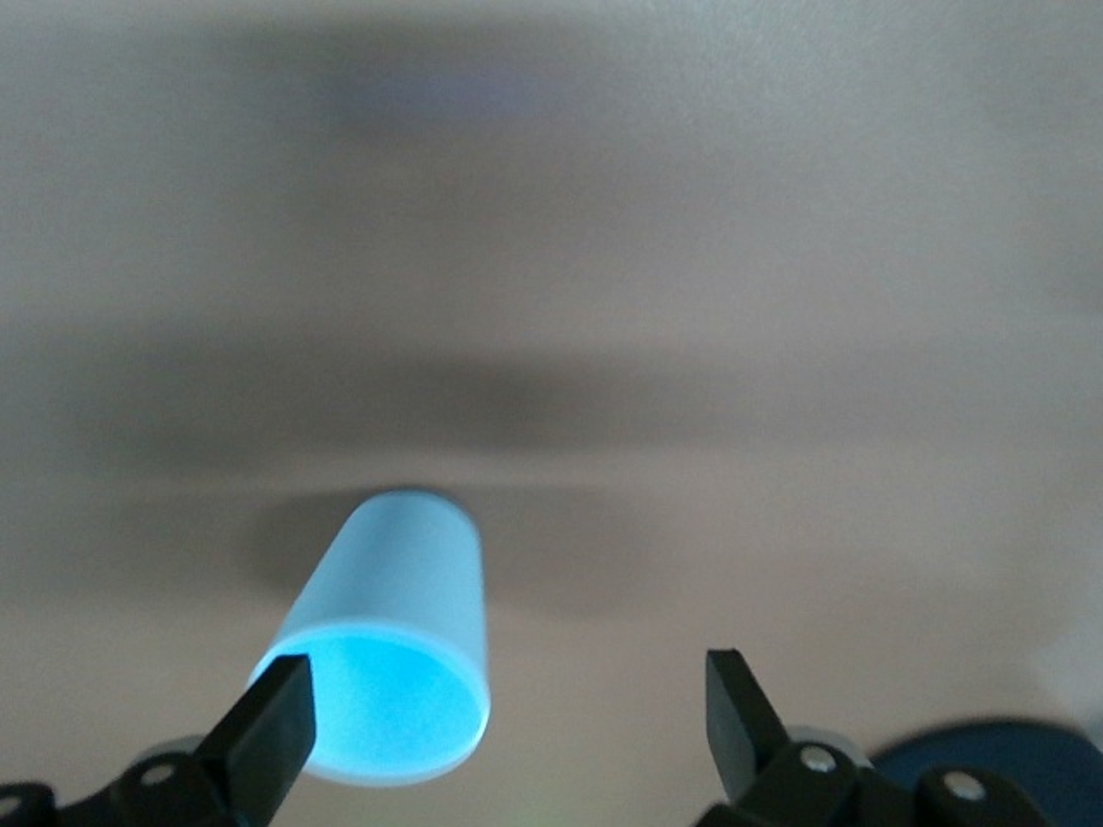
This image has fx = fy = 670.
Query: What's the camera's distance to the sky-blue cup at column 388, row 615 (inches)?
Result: I'd estimate 7.9 in.
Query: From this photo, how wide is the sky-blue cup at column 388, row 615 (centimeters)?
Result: About 6.7 cm, judging by the image.
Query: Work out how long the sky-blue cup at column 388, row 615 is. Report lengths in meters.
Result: I'd put the sky-blue cup at column 388, row 615 at 0.100 m.
